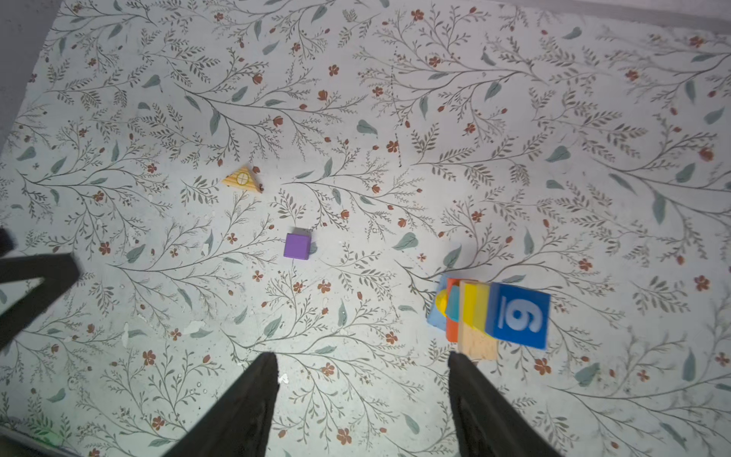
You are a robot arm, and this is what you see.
(1) Measuring horizontal pixel position from the image's left edge, is the small purple wooden cube at pixel (298,242) nearer to that edge than the blue cube at pixel (519,307)?
Solution: yes
(2) If the blue cube at pixel (519,307) were slid right in the camera's view with the gripper held still, would the two get closer?
Solution: no
